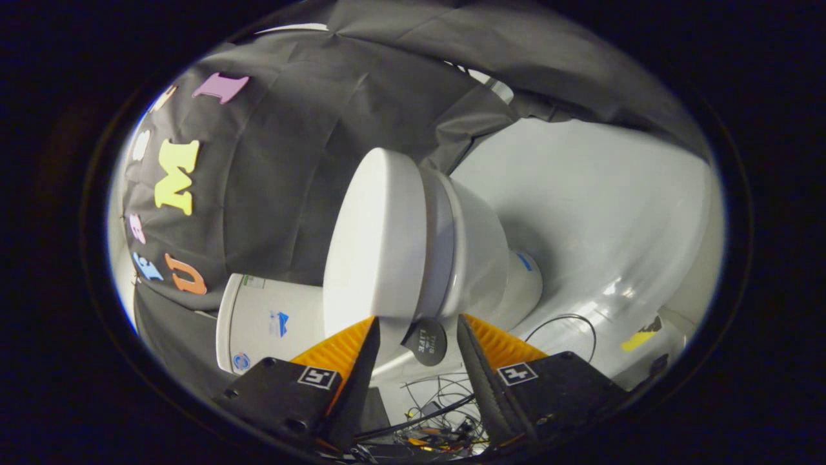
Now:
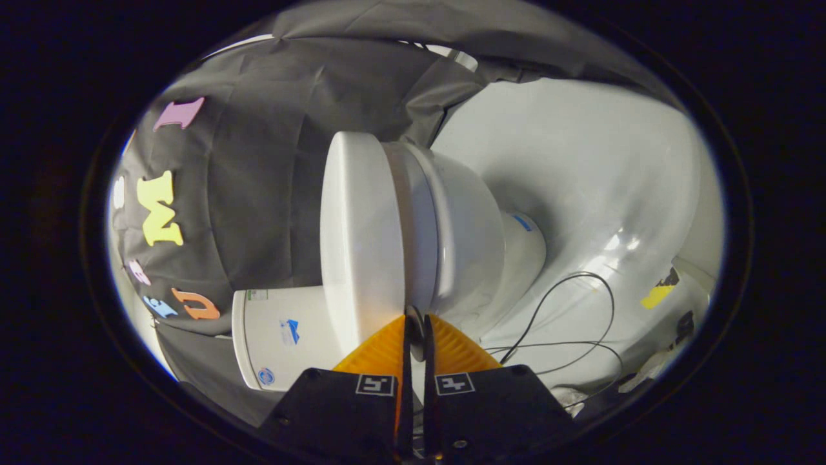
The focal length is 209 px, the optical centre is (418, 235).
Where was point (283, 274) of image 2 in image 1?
[281, 267]
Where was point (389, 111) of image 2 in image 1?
[419, 131]
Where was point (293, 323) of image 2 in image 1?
[283, 316]
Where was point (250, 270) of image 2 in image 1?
[249, 256]
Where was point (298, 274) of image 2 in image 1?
[295, 271]
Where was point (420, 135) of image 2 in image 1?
[443, 160]
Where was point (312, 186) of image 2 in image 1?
[330, 189]
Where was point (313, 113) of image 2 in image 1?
[347, 118]
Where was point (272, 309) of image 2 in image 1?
[265, 299]
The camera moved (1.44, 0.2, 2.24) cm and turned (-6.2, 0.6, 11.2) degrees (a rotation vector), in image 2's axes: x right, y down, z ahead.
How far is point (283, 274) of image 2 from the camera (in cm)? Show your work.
Match in image 1: (281, 267)
Lens distortion: too large to triangulate
Depth by eye ≈ 97.8 cm
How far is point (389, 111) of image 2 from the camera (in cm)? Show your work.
Match in image 1: (419, 131)
Lens distortion: too large to triangulate
Depth by eye ≈ 76.5 cm
